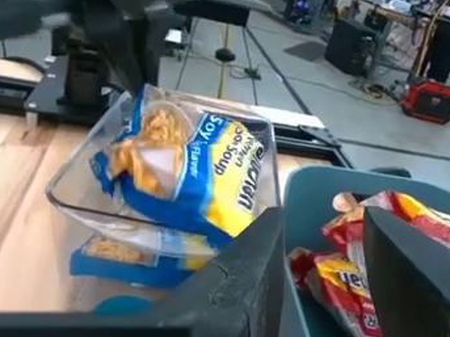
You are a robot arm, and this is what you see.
Operator: How far off are the gripper fingertips from the small teal bin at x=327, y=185?
1. 18.5 in
2. 10.4 in
Robot: 2
Operator: how far ahead of the gripper tips is the crinkly blue-and-yellow noodle packet along its axis
1. 6.7 in
2. 3.1 in
Robot: 1
Operator: Check: the crinkly blue-and-yellow noodle packet lies to the left of the end effector?
1. Yes
2. No
Robot: 1
